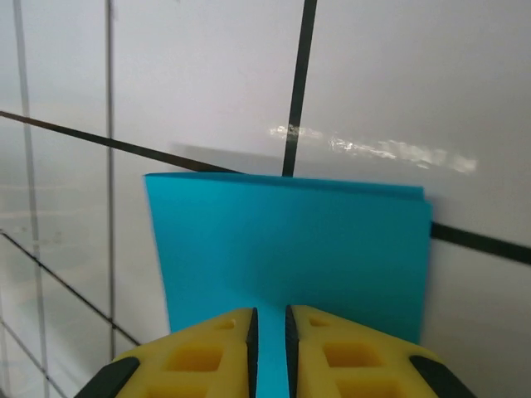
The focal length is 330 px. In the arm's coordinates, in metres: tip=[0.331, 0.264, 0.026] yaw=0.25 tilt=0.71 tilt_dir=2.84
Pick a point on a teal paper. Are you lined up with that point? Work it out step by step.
Teal paper: at (268, 244)
Going straight down, the gripper lands at: (289, 311)
Error right in the image ≈ -0.006 m
Error up in the image ≈ 0.021 m
Image right, in the arm's axes = (cos(yaw), sin(yaw)) = (cos(0.25), sin(0.25)) = (0.969, 0.247)
Image up, in the arm's axes = (-sin(yaw), cos(yaw)) = (-0.247, 0.969)
Move = error right * image right + error up * image up = -0.006 * (0.969, 0.247) + 0.021 * (-0.247, 0.969) = (-0.011, 0.019) m
New position = tip + move = (0.331, 0.264) + (-0.011, 0.019) = (0.320, 0.283) m
Distance to move = sqrt((-0.011)^2 + 0.019^2) = 0.022 m
Lined up (within 0.02 m)? 0.022 >= 0.02, so no
